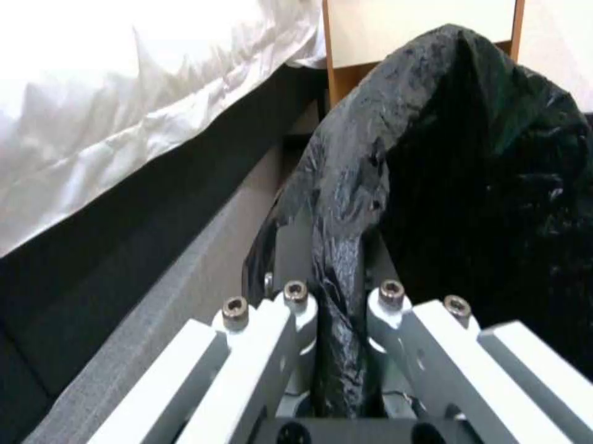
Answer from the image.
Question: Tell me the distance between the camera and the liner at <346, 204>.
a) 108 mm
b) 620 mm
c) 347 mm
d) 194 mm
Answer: a)

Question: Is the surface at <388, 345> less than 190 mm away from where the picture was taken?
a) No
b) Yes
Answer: b)

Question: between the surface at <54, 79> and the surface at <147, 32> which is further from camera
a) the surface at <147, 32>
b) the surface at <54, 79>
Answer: a)

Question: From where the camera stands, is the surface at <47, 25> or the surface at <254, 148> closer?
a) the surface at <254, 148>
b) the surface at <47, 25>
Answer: b)

